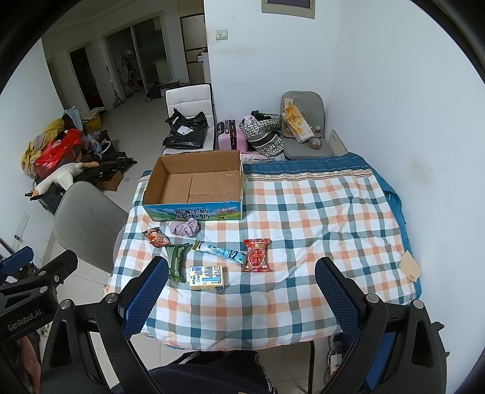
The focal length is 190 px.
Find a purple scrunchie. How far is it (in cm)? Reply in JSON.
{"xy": [184, 227], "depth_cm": 58.3}
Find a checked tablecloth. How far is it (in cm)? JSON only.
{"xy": [318, 212], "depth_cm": 63.3}
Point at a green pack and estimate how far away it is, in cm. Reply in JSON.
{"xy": [176, 261], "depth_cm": 50.2}
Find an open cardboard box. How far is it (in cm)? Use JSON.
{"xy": [194, 185], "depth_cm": 72.5}
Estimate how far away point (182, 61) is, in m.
2.875
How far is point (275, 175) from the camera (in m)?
0.753
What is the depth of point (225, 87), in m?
1.268
